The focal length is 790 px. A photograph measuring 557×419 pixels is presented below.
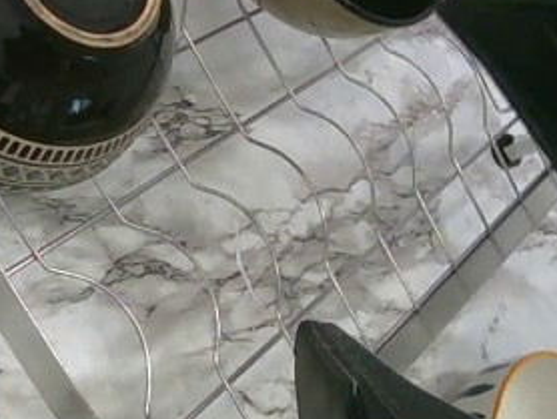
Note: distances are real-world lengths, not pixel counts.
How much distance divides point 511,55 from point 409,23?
5.8 cm

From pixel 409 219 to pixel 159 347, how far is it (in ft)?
0.618

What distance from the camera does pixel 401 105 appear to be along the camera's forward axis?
0.489 m

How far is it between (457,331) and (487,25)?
241mm

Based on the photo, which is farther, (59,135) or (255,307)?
(255,307)

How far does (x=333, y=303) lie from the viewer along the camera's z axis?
0.416m

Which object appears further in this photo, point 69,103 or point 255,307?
point 255,307

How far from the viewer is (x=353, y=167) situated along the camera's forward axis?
450 mm

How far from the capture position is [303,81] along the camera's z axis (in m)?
0.441

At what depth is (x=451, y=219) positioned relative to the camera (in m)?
0.494

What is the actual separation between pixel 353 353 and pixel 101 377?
22.2 cm

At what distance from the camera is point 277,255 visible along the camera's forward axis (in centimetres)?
39.9

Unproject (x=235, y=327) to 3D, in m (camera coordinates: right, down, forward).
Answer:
(-0.021, 0.056, 0.371)

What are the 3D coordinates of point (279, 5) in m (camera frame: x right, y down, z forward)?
(0.000, -0.081, 0.317)

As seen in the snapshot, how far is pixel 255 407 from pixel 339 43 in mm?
219

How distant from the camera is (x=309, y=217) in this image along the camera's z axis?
420 millimetres

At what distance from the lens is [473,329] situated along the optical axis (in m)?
0.482

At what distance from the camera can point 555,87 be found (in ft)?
0.889

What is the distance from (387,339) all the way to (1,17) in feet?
0.924

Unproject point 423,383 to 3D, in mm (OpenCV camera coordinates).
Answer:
(79, 97, 444)
